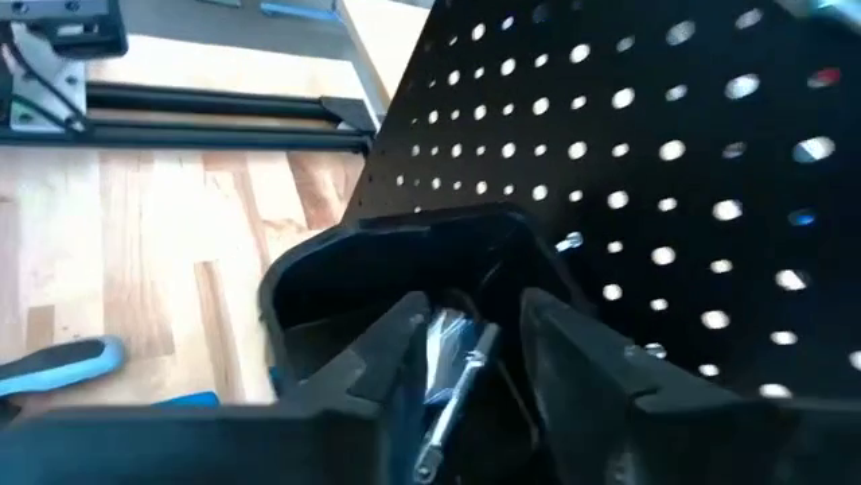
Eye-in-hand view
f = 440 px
Input: the grey-blue handle at pixel (63, 364) less than 60cm from the end effector fingertips
Format: JSON
Output: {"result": true}
